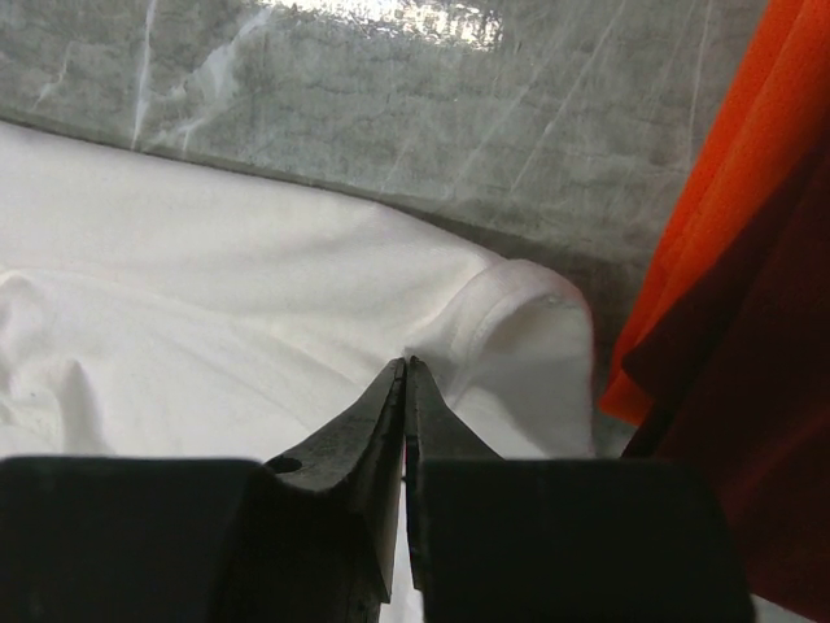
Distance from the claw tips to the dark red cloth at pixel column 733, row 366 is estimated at 3.4 in.
